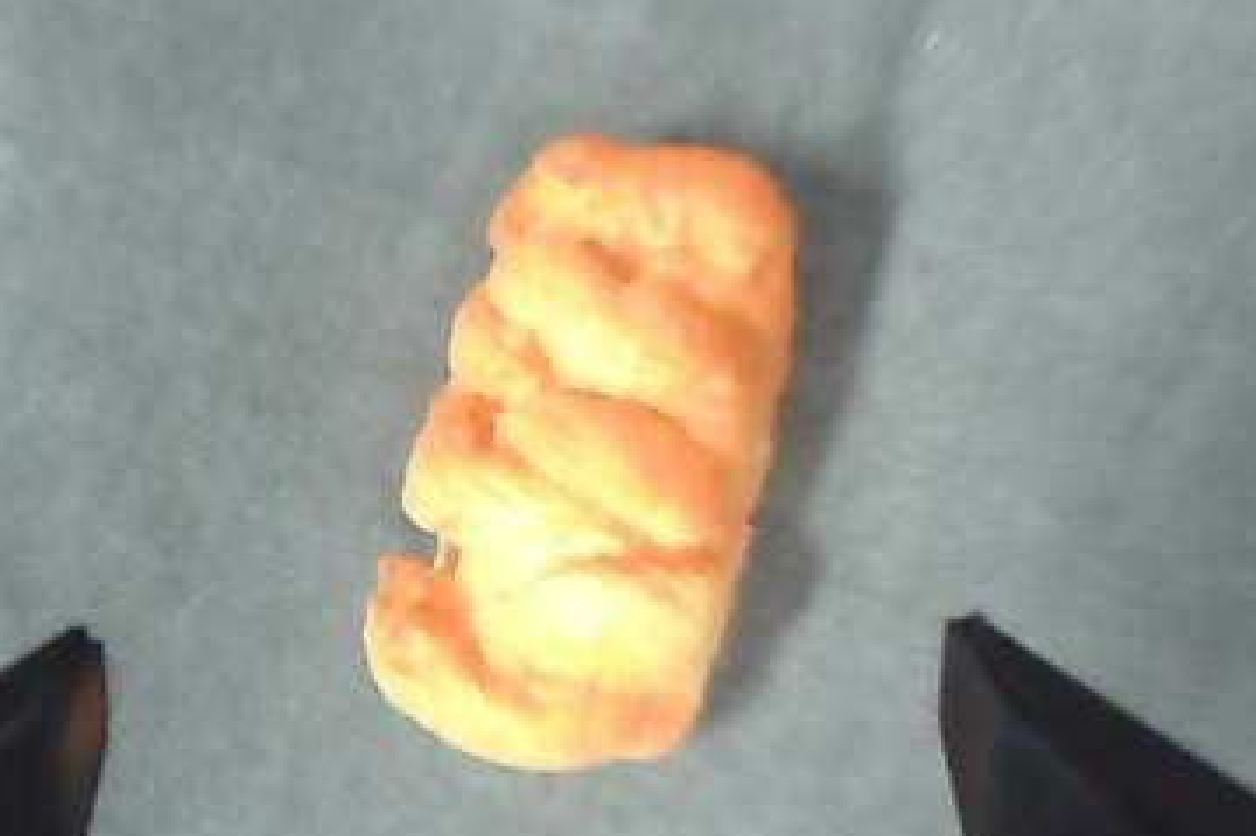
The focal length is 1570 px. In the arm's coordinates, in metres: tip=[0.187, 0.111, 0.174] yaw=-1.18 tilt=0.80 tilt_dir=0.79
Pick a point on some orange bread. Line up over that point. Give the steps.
Orange bread: pixel (586, 473)
Going straight down, the gripper lands at: (867, 792)
Offset right in the picture ~ -0.034 m
Offset up in the picture ~ 0.045 m
Picture right, in the arm's axes = (cos(yaw), sin(yaw)) = (cos(-1.18), sin(-1.18)) = (0.381, -0.925)
Picture up, in the arm's axes = (-sin(yaw), cos(yaw)) = (0.925, 0.381)
Move = offset right * picture right + offset up * picture up = -0.034 * (0.381, -0.925) + 0.045 * (0.925, 0.381) = (0.029, 0.049) m
Target = tip + move = (0.187, 0.111) + (0.029, 0.049) = (0.216, 0.160) m
Distance to move = sqrt(0.029**2 + 0.049**2) = 0.057 m
Lined up already (within 0.02 m)? 0.057 >= 0.02, so no
